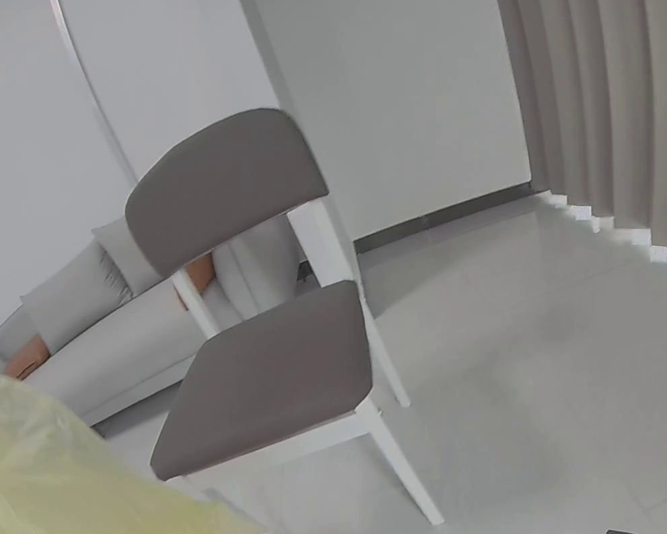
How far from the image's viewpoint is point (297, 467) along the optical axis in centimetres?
88.3

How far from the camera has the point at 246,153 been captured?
0.667m

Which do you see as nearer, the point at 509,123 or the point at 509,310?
the point at 509,310

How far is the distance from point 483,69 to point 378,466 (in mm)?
1916

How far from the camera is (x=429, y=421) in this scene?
81.1 centimetres

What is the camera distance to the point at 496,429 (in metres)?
0.694

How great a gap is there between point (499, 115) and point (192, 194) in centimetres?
169.7

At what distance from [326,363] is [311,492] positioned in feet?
1.751

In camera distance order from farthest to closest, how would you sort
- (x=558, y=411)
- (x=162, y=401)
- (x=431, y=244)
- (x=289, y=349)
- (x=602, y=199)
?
(x=431, y=244) > (x=162, y=401) > (x=602, y=199) > (x=558, y=411) > (x=289, y=349)

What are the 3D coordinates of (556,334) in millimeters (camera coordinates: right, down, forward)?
(648, 172, 875)

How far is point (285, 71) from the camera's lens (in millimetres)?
1760

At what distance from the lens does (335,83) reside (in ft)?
5.797

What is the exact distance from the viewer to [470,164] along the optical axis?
6.103 feet

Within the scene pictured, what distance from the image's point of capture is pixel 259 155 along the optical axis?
2.189 ft

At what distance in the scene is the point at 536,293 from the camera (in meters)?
1.087

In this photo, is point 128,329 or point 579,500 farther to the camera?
point 128,329

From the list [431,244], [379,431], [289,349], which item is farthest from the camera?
[431,244]

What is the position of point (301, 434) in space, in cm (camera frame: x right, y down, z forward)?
(-5.2, 22.1, 44.6)

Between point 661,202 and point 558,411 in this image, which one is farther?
point 661,202

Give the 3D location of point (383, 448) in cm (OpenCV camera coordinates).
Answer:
(6.3, 26.0, 45.8)

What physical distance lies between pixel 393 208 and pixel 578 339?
1.308 m

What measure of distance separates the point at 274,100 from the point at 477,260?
1.011 meters

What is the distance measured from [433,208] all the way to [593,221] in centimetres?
86.6
